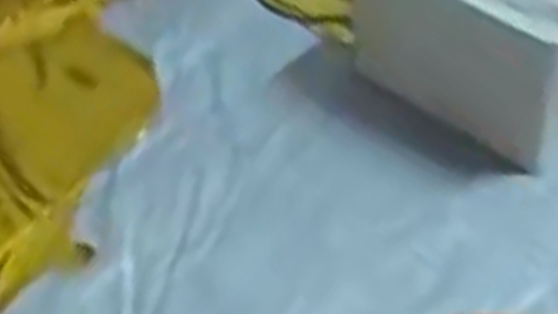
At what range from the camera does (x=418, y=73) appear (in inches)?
21.80

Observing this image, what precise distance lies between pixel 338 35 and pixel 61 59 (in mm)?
142

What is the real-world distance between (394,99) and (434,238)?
0.286 ft

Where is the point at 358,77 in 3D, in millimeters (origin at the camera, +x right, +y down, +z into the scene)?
(39, -39, 582)

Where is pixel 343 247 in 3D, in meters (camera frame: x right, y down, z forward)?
(0.028, 0.039, 0.517)

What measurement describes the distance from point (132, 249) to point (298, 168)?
0.269 feet

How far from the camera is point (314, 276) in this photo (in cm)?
50.8

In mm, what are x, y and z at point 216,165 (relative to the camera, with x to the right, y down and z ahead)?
(-29, 4, 555)

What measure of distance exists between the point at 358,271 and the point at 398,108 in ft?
0.321

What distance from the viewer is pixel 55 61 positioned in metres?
0.619

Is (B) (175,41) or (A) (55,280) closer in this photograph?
(A) (55,280)

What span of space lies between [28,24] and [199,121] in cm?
12.2

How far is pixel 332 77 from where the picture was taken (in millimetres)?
586

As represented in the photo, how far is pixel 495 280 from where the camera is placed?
493mm

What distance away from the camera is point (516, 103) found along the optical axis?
52.2cm

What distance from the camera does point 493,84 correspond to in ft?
1.724

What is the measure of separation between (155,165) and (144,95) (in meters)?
0.052

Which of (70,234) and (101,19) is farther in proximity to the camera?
(101,19)

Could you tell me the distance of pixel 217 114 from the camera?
577mm

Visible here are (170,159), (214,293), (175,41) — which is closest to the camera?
(214,293)

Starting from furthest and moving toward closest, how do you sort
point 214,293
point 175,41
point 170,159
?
1. point 175,41
2. point 170,159
3. point 214,293

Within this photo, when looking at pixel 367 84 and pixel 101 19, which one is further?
pixel 101 19

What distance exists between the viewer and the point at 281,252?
1.701 feet
